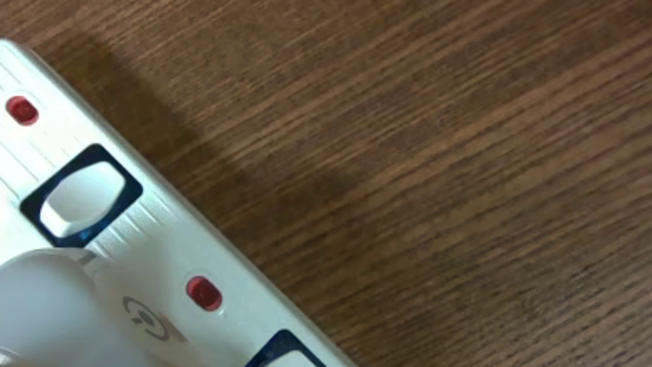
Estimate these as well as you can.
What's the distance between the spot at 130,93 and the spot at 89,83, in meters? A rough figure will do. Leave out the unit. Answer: 0.01
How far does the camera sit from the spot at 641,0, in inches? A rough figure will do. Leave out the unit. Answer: 5
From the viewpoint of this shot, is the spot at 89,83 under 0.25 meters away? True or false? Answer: True
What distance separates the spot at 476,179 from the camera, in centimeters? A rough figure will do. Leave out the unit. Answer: 13
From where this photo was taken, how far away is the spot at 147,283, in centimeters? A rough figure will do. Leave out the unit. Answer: 10
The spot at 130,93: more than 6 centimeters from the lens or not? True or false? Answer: True
